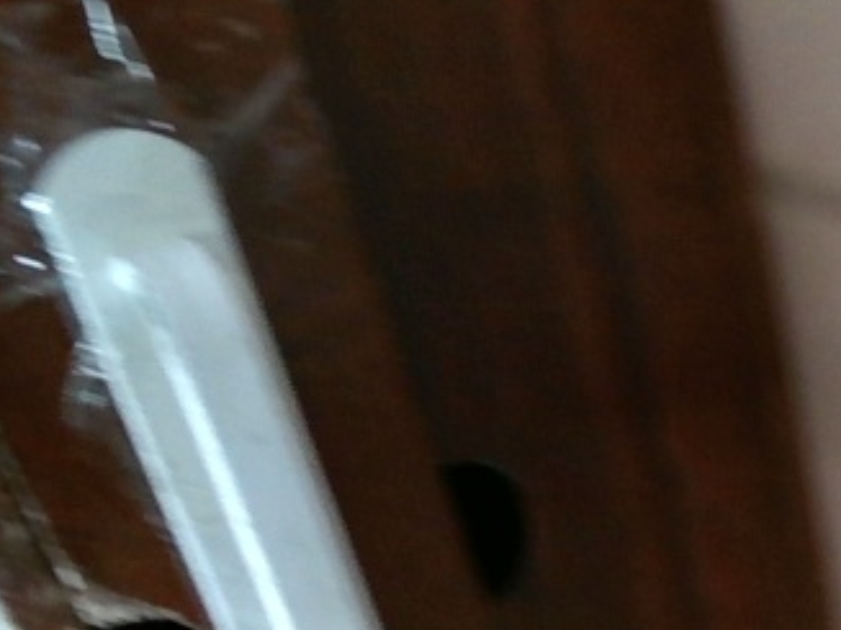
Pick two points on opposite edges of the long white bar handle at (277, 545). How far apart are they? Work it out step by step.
Physical size ≈ 3.3 cm
Endpoints: (193, 582), (341, 518)
Size in pixels = √((341 − 193)² + (582 − 518)²) = 161 px
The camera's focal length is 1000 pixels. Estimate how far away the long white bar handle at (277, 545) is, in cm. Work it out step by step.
Distance = focal length × physical size ÷ size in pixels = 1000 × 3.3 ÷ 161 = 20.5 cm
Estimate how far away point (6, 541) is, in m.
0.197
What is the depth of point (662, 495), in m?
0.281
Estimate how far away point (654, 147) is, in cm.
25.1
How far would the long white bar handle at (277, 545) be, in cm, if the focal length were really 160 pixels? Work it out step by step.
Distance = focal length × physical size ÷ size in pixels = 160 × 3.3 ÷ 161 = 3.3 cm
